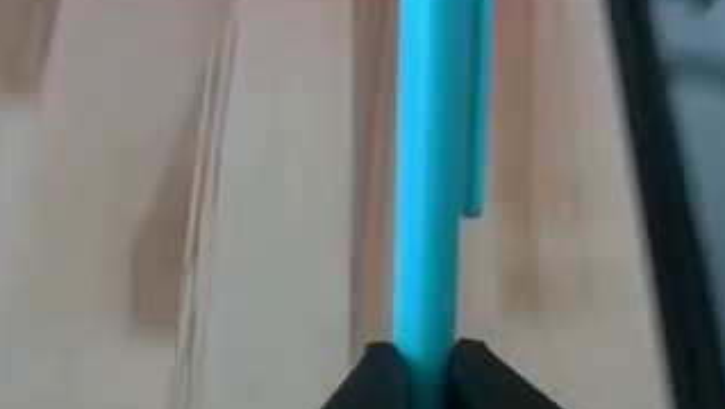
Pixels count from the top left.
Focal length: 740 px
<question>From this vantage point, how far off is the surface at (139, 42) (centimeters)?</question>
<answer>Its depth is about 22.3 cm.</answer>
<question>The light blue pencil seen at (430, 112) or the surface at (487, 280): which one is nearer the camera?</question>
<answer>The light blue pencil seen at (430, 112), by the look of it.</answer>
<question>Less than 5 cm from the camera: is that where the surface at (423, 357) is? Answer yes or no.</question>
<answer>No</answer>
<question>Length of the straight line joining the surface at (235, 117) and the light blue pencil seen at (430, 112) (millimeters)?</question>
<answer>Looks like 131 mm.</answer>
